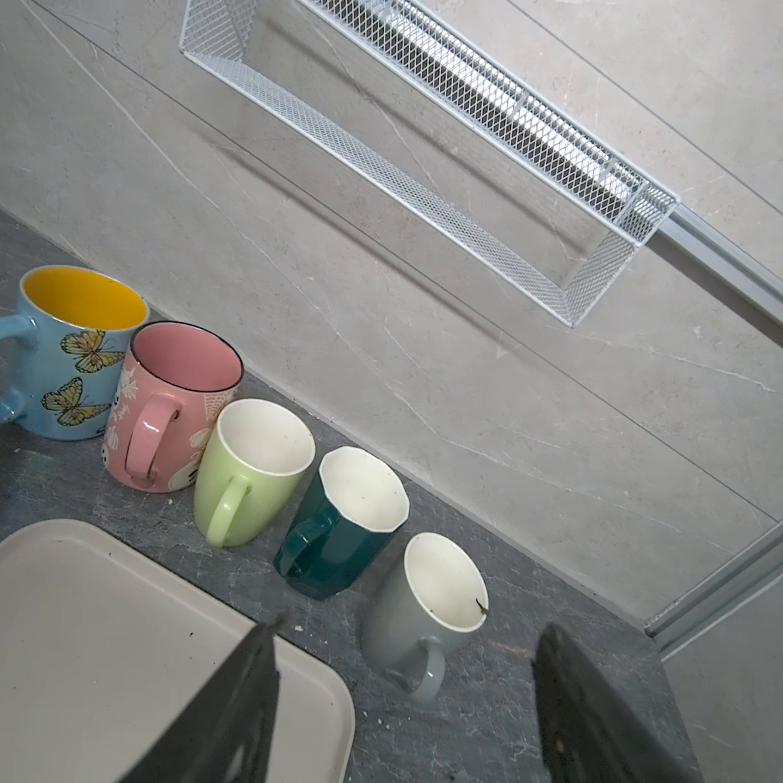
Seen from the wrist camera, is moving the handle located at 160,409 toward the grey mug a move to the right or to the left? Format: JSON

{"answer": "right"}

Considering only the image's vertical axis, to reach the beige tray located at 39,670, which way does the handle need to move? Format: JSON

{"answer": "down"}

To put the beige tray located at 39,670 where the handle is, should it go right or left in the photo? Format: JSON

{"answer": "right"}

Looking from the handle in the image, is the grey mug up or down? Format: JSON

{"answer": "down"}

